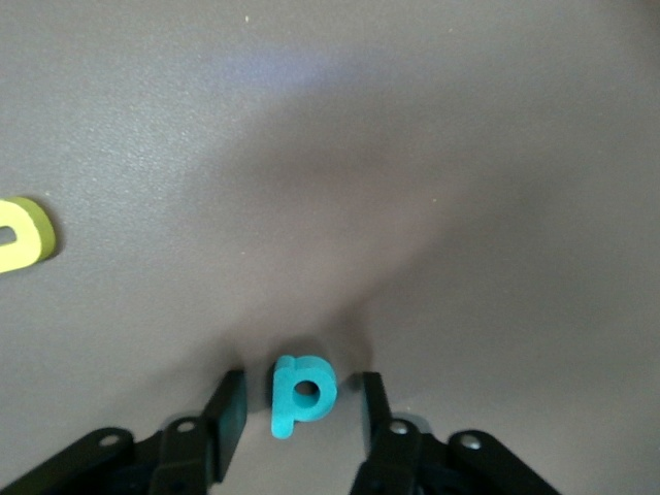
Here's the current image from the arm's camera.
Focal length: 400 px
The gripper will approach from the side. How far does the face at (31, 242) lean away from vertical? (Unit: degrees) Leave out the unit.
88
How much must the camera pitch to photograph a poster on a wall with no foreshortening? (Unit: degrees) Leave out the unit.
76
